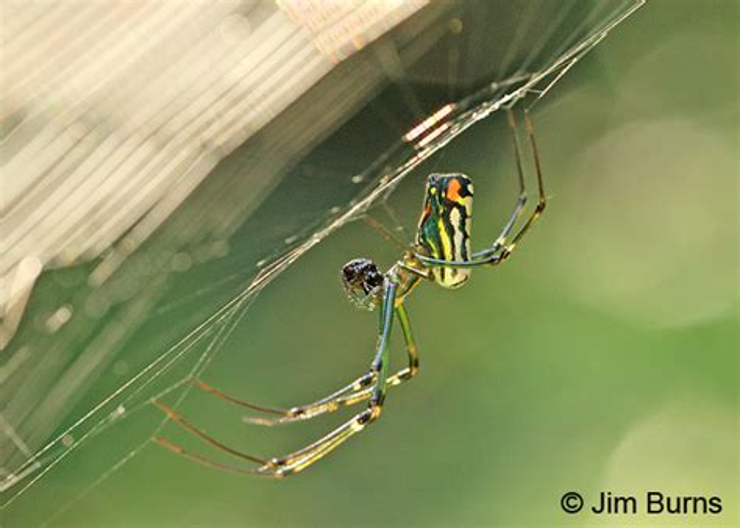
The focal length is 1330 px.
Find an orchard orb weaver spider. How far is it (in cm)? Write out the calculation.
Pixel: (389, 297)
Opposite edges: (236, 472), (536, 144)
Size in pixels = sqrt((536 - 236)^2 + (472 - 144)^2) = 445 px
Physical size ≈ 1.9 cm
Depth = focal length * physical size / size in pixels = 1330 * 1.9 / 445 = 5.7 cm
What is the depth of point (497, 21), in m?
0.056
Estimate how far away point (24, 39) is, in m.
0.030
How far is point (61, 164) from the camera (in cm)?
3.2
